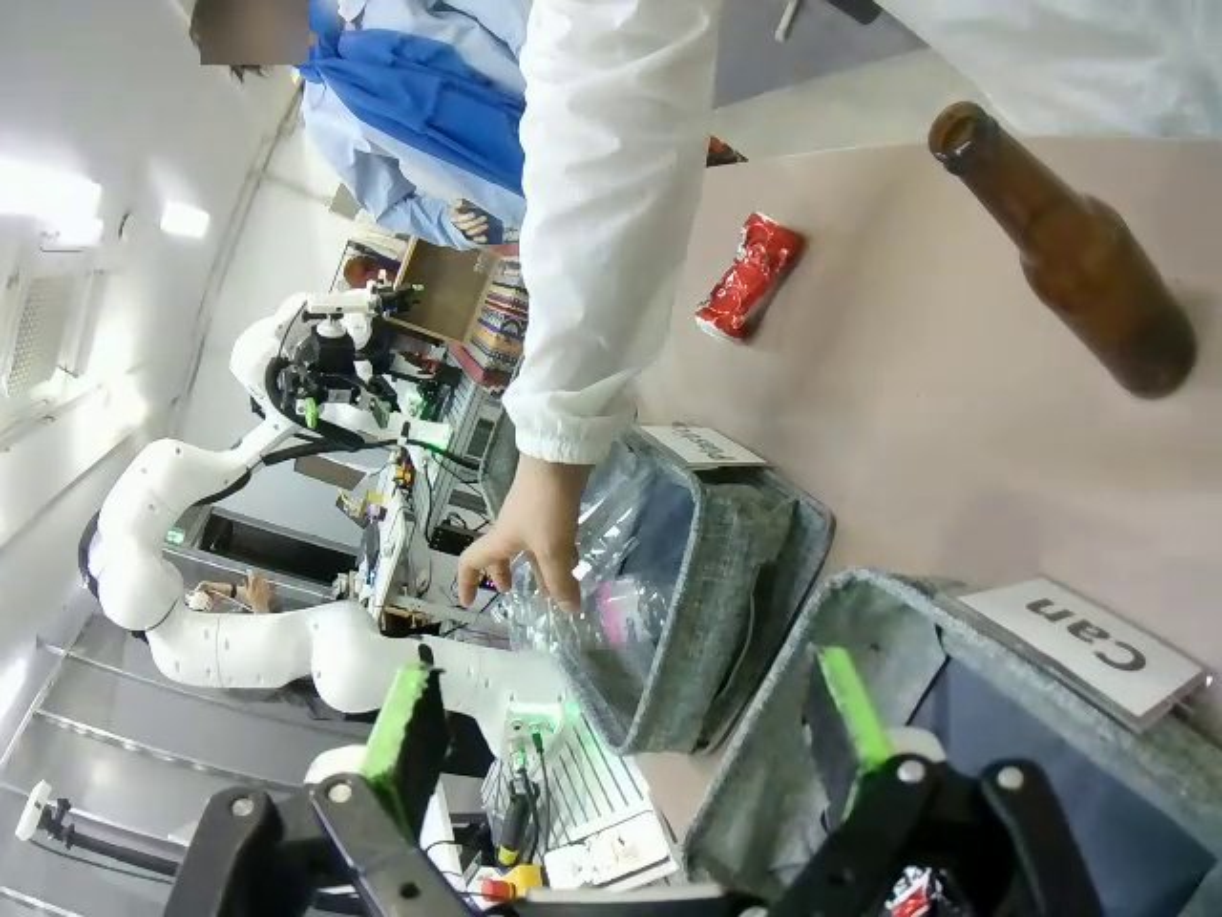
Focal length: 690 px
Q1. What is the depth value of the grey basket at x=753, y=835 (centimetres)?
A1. 38.0

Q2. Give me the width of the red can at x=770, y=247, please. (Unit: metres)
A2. 0.048

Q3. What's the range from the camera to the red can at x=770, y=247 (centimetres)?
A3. 58.9

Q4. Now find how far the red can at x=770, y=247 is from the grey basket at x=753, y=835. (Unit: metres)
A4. 0.478

